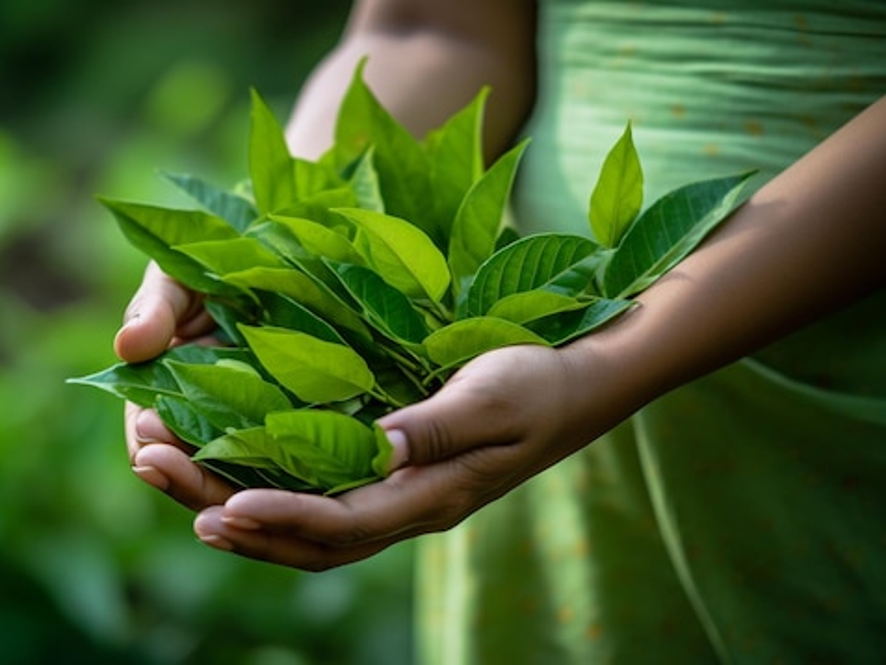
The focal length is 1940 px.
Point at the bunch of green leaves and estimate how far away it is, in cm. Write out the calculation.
Position in the image: (379, 285)
Edges: (73, 379), (747, 173)
Apparent size = √((747 - 73)² + (379 - 173)²) = 705 px
Actual size ≈ 25.0 cm
Distance = focal length · actual size / apparent size = 1940 · 25.0 / 705 = 68.8 cm
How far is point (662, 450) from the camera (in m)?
0.772
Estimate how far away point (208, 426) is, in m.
0.672
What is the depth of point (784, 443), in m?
0.754
